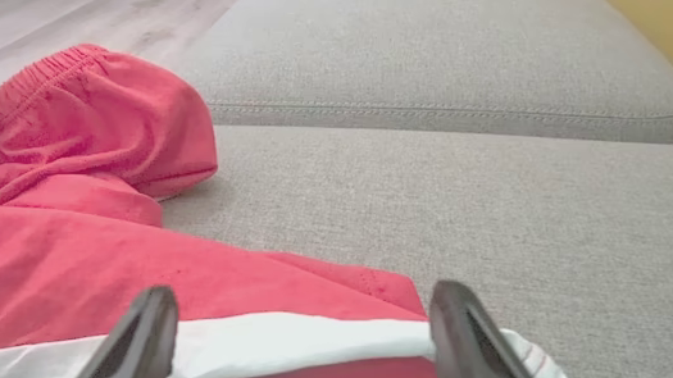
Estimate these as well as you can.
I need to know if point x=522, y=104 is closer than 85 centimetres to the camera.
Yes.
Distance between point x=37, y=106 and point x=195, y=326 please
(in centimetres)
16.6
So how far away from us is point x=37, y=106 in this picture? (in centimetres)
30.0
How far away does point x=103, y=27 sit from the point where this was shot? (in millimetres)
2212
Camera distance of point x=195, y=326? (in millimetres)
196
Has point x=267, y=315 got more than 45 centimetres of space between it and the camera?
No.
